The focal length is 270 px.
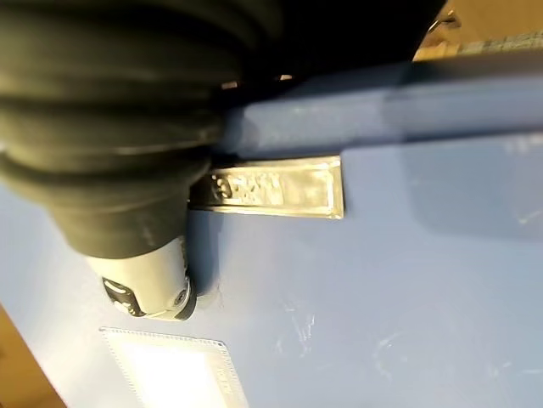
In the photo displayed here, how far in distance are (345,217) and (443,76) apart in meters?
0.047

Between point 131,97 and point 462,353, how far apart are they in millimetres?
147

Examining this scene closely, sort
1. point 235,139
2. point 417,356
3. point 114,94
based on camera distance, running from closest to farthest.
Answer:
point 114,94 < point 235,139 < point 417,356

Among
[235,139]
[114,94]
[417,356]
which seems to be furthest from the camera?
[417,356]

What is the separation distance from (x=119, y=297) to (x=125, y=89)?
81mm

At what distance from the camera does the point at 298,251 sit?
0.101 meters

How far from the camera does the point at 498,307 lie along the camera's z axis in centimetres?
9.2

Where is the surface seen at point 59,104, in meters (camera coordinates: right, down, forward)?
(-0.047, -0.026, 0.063)

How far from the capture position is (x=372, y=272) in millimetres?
98

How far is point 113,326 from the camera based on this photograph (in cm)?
16.9

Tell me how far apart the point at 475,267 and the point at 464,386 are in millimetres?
63

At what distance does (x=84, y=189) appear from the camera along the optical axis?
0.076 meters

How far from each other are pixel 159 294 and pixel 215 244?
30 millimetres

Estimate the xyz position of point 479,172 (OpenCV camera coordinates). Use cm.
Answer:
(6.6, -1.3, 7.9)

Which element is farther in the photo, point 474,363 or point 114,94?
point 474,363

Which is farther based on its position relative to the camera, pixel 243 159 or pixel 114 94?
pixel 243 159

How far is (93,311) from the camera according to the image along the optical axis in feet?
0.559

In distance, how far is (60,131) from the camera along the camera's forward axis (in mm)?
67

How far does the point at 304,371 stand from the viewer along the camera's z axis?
0.439ft

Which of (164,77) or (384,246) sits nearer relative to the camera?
(164,77)

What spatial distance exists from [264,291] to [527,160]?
97mm

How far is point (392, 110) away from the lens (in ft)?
0.256

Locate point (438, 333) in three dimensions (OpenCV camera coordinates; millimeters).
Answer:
(70, 46, 104)
